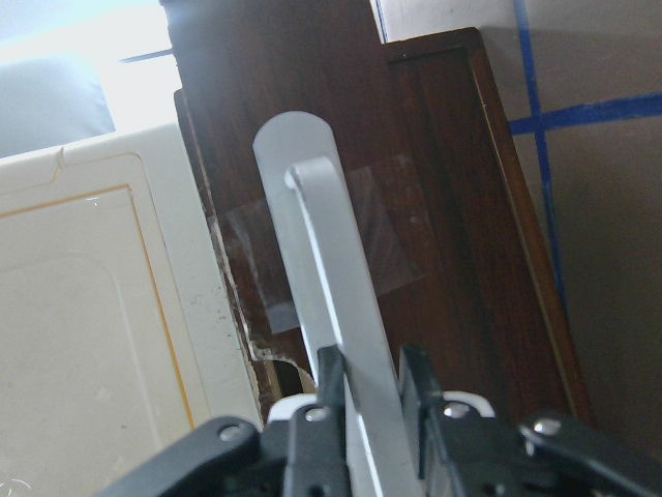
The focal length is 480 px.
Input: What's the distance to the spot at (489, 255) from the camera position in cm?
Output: 31.2 centimetres
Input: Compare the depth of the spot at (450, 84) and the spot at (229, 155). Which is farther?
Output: the spot at (450, 84)
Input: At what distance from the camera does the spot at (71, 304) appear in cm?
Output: 28.8 centimetres
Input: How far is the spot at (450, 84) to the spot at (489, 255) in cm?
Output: 11.4 centimetres
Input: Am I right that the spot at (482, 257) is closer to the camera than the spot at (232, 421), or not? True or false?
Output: false
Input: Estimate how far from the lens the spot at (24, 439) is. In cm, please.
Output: 28.1 centimetres
